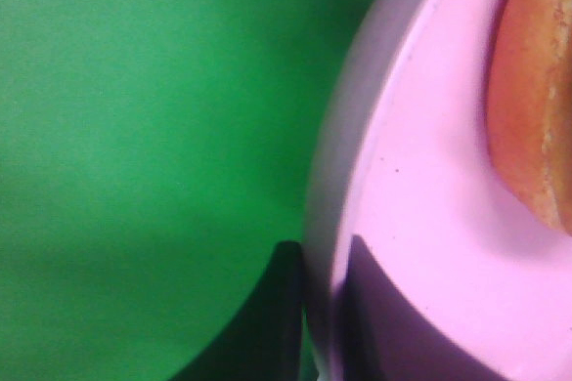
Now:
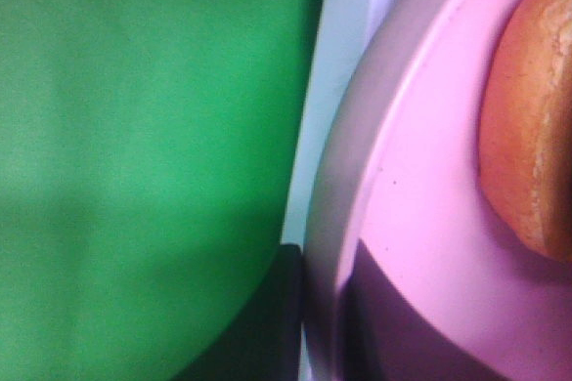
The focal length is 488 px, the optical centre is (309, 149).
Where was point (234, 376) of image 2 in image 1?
on the gripper
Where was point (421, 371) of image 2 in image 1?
on the gripper
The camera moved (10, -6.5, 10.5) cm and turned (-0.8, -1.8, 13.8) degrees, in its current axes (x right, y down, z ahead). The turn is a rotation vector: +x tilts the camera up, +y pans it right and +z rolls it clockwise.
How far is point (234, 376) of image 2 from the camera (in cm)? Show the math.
In image 1: it moves with the camera, so can't triangulate
Depth ≈ 6.3 cm
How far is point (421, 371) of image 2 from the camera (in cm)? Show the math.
In image 1: it moves with the camera, so can't triangulate
Depth ≈ 6.8 cm
